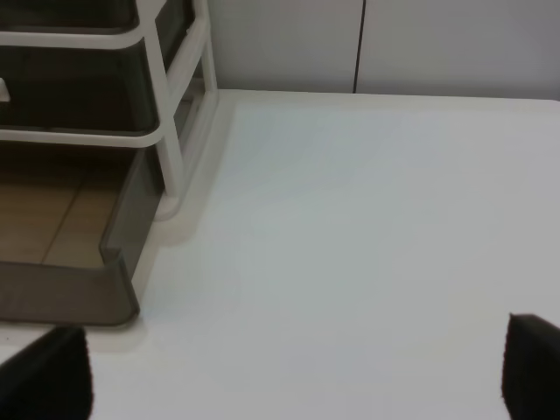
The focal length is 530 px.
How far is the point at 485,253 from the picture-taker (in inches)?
19.05

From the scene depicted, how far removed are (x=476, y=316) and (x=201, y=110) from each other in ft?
1.22

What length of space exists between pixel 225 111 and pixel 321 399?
0.38 metres

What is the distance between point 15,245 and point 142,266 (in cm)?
12.4

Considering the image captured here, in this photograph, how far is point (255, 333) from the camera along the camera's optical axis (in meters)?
0.43

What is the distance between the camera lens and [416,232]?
0.50 m

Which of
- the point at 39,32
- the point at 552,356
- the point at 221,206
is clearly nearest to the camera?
the point at 552,356

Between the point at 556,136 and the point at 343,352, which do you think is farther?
the point at 556,136

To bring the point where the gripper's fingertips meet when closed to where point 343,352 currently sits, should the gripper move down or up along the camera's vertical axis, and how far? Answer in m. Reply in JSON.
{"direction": "down", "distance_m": 0.079}

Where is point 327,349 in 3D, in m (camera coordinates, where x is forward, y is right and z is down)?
(0.419, 0.039, 0.108)

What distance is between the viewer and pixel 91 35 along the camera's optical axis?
382 millimetres

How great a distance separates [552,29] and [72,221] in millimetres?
581

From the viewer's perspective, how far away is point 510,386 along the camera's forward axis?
120 millimetres

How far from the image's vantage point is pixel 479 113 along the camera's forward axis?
0.63 metres

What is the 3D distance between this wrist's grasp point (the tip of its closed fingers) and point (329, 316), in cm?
32.7

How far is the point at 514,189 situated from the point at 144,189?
366mm

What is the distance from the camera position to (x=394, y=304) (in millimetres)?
447

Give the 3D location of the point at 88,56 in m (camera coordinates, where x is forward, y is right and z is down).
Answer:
(0.398, -0.142, -0.118)

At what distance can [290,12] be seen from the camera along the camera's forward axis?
638 mm

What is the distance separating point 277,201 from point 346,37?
25.2cm

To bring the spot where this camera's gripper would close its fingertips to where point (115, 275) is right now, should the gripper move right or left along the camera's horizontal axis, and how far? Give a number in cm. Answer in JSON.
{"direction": "left", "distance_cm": 12.7}

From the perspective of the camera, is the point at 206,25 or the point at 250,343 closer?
the point at 250,343

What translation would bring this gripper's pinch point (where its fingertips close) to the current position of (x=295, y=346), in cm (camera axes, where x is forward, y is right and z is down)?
(30.2, 0.9, 7.6)

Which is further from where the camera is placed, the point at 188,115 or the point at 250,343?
the point at 188,115

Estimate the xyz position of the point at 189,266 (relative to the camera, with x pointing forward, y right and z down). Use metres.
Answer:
(0.479, -0.081, 0.048)

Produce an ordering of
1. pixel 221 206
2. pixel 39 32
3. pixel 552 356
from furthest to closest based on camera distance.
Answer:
pixel 221 206 → pixel 39 32 → pixel 552 356

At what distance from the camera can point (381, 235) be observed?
19.71 inches
